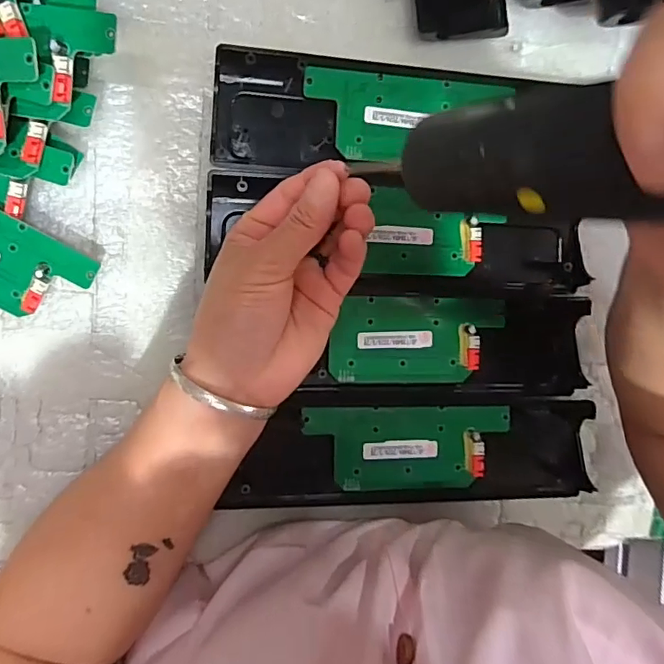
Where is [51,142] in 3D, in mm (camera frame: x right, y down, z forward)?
(-159, -106, 246)

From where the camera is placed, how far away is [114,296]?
0.928 feet

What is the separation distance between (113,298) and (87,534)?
0.12 m

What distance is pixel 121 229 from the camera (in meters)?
0.28

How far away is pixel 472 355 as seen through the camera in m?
0.33

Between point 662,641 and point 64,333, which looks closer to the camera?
point 662,641

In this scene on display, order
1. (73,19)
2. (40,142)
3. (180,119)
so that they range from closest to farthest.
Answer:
(73,19) < (40,142) < (180,119)

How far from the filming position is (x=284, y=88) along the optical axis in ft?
0.93

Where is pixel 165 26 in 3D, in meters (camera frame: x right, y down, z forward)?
(-0.101, -0.185, 0.263)

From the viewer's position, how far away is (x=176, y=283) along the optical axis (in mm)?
293

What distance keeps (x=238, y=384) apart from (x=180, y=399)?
0.03m

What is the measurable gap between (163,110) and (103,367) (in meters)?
0.16

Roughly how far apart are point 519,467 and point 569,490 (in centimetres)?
4.0

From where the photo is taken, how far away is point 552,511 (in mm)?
388

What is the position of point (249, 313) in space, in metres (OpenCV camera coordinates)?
(-0.038, -0.009, 0.216)

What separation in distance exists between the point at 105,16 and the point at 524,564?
0.31 meters

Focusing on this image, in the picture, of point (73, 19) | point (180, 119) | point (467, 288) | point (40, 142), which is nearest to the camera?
point (73, 19)

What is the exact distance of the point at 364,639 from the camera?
0.21 metres

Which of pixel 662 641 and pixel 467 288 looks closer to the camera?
pixel 662 641

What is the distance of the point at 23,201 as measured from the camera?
0.25 meters

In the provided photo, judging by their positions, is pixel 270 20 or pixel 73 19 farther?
pixel 270 20

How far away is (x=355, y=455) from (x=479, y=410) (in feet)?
0.29

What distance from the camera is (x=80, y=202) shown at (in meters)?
0.27
